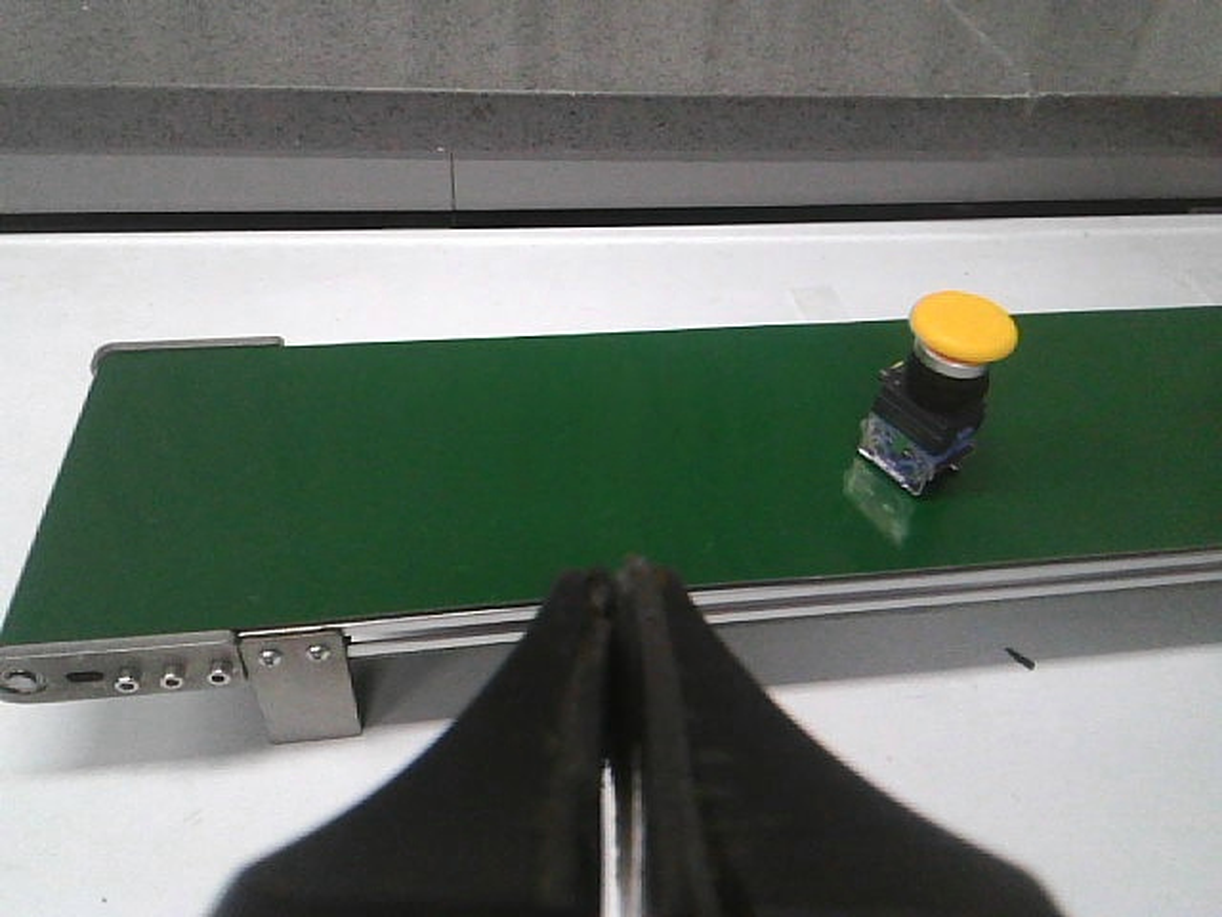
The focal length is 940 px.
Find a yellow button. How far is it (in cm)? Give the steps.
Pixel: (961, 325)
Endpoints: (911, 326), (1014, 326)
Size in pixels = 1014 - 911 = 103 px
Physical size ≈ 3.7 cm
Depth = focal length * physical size / size in pixels = 940 * 3.7 / 103 = 33.8 cm
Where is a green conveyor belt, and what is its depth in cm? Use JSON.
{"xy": [249, 486], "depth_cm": 36.1}
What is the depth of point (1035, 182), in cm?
66.3
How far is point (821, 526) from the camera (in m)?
0.367
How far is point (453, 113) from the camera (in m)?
0.563
